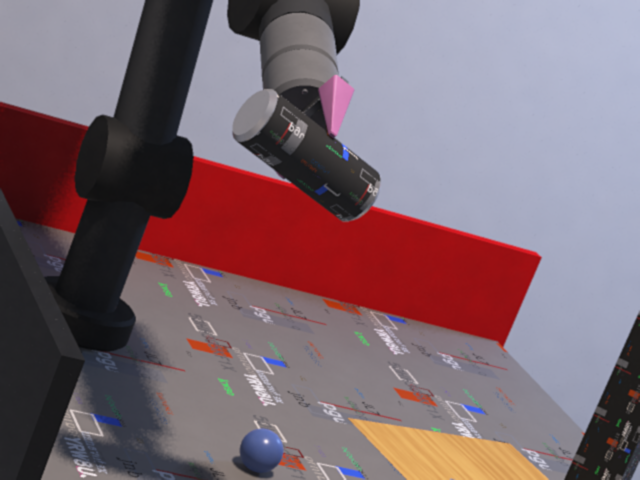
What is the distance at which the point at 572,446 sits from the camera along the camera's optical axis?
234.7 cm

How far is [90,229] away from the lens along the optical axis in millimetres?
2032

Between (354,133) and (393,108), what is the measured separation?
108mm

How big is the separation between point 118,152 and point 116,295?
16.6 cm

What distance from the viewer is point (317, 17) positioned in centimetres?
177.2

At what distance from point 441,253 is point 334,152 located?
954mm

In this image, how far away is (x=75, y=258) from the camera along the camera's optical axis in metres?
2.045

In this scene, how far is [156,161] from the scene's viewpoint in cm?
200.7

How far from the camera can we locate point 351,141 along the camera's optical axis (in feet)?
14.949

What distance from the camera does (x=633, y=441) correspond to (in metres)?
1.950

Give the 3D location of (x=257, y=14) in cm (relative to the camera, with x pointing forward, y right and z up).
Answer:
(179.5, -5.8, 20.8)

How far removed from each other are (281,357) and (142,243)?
0.288 m

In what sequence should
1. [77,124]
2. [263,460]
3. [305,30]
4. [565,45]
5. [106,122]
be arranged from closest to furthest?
1. [305,30]
2. [263,460]
3. [106,122]
4. [77,124]
5. [565,45]

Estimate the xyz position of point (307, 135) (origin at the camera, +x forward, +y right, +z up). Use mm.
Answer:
(1626, -10, 87)

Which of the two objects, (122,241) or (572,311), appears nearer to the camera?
(122,241)

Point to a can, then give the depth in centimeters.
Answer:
(306, 155), 162.7 centimeters

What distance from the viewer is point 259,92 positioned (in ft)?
5.361
